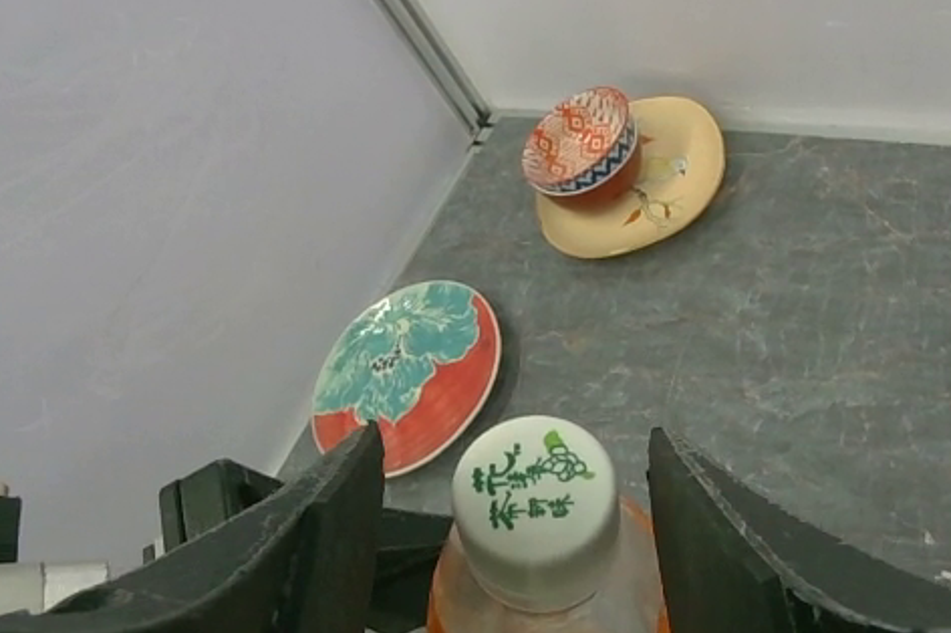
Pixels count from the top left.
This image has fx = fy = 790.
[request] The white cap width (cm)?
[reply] 3.0
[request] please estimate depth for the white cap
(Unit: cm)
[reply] 14.4
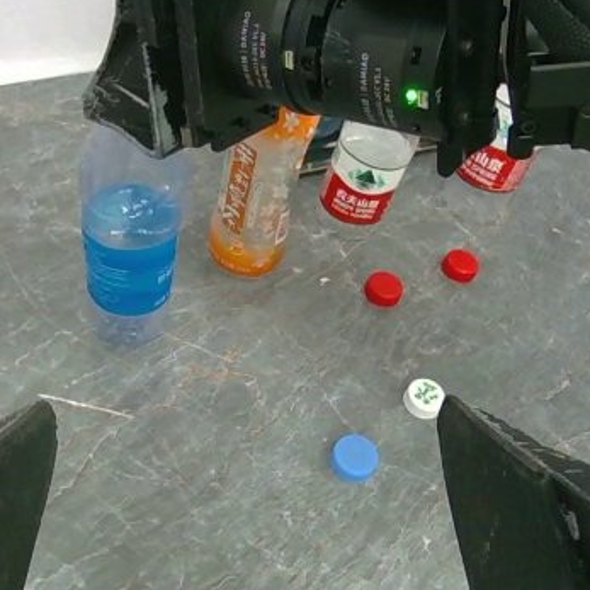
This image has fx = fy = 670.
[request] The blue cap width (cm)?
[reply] 3.3
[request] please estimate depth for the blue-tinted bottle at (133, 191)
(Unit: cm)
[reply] 38.5
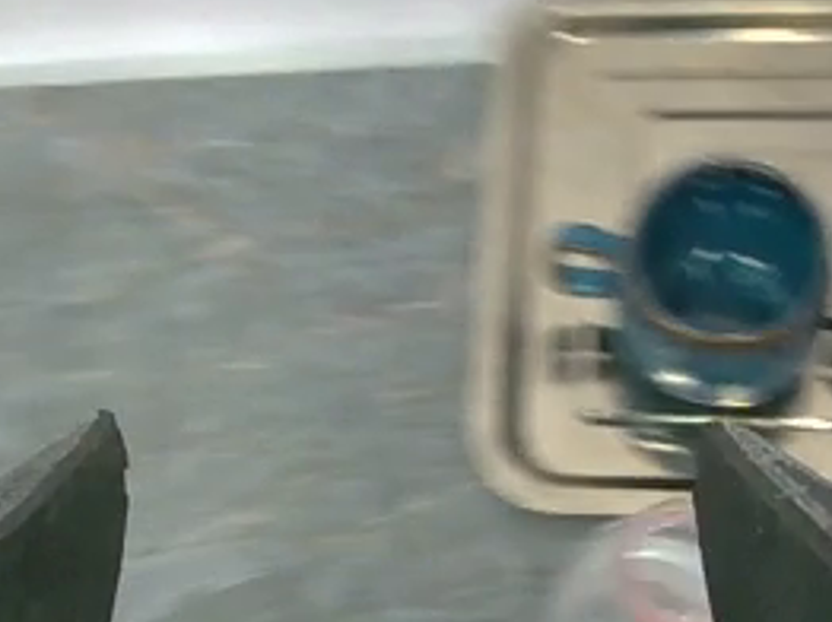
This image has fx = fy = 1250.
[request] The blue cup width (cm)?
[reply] 8.3
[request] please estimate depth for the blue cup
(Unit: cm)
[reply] 49.7
